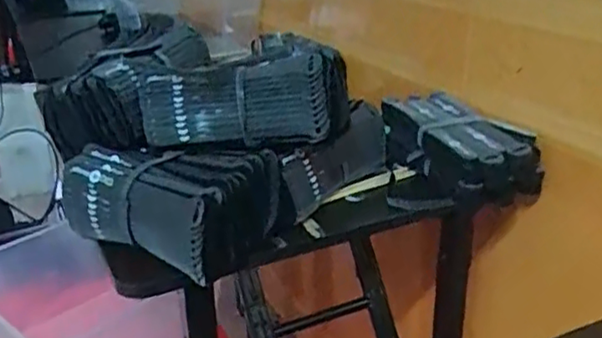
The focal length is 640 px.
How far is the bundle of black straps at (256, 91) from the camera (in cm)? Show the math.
Edge pixels: (139, 101), (347, 85)
Physical span ≈ 22.7 cm
Span in pixels = sqrt((347 - 139)^2 + (101 - 85)^2) = 209 px
Distance from the camera = focal length * physical span / span in pixels = 640 * 22.7 / 209 = 69.5 cm
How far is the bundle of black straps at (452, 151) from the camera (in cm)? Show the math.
Edge pixels: (387, 153), (540, 153)
Physical span ≈ 19.5 cm
Span in pixels = 540 - 387 = 153 px
Distance from the camera = focal length * physical span / span in pixels = 640 * 19.5 / 153 = 81.6 cm
